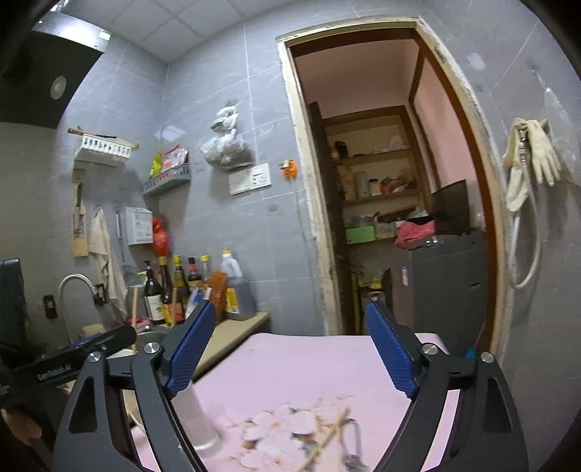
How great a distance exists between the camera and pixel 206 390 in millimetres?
336

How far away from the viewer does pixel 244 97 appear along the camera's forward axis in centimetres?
80.4

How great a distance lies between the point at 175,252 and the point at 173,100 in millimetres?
867

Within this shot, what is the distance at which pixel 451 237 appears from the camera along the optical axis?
0.982m

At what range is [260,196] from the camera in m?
0.800

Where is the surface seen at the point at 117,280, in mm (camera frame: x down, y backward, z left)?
(145, -657, 647)

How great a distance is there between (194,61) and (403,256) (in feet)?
5.377

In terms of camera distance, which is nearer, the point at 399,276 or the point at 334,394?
the point at 334,394

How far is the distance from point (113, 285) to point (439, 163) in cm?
207.7

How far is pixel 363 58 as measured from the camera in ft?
4.203

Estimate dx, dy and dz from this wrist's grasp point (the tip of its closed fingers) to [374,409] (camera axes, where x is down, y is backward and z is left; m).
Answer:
(0.203, -0.108, -0.123)

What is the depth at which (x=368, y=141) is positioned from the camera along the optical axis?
73.85 inches

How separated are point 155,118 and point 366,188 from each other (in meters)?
1.721

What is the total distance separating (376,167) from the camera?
73.81 inches

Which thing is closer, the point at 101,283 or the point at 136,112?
the point at 101,283

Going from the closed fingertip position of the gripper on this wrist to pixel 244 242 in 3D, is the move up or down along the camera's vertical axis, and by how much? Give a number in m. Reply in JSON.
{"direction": "up", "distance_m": 0.038}

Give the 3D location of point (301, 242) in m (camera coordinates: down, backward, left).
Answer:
(0.000, -0.766, -0.044)

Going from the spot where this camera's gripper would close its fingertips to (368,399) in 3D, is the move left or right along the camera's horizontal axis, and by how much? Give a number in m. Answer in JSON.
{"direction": "right", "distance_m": 0.121}

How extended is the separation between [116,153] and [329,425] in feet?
3.393

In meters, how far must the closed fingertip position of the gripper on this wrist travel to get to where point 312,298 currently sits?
0.659

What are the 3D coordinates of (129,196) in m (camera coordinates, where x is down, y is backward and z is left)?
(-0.208, -0.807, 0.718)

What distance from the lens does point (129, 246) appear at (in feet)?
2.597

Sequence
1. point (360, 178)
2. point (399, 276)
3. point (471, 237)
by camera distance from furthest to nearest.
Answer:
1. point (360, 178)
2. point (399, 276)
3. point (471, 237)

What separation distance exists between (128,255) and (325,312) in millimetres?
842

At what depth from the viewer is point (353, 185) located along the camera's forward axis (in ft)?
6.290

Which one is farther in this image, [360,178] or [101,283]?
[360,178]

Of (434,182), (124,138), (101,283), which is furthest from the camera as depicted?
(434,182)
